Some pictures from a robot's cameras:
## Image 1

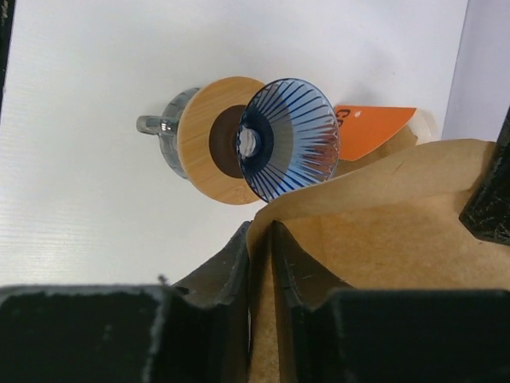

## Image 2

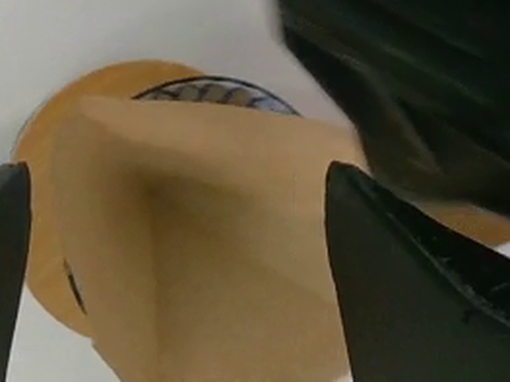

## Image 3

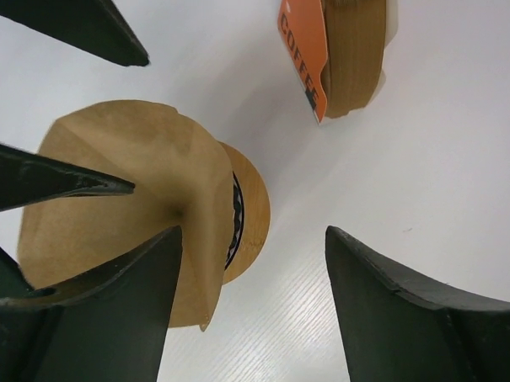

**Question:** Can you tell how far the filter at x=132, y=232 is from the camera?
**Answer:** 20.0 centimetres

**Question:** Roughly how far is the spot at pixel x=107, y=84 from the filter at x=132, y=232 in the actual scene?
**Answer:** 25.3 centimetres

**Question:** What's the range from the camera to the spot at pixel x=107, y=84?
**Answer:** 38.1 centimetres

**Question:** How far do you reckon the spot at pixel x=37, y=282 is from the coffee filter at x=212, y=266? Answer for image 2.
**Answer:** 9.3 centimetres

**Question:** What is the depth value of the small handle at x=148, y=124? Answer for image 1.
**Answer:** 31.5 centimetres

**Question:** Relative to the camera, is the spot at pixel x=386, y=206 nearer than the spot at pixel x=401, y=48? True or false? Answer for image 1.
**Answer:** true

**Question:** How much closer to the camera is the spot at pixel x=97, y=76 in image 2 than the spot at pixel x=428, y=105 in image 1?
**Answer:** 31.6 centimetres

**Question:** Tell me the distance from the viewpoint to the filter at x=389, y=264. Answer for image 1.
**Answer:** 14.6 centimetres

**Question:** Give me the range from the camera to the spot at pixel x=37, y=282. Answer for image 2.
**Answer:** 30.5 centimetres

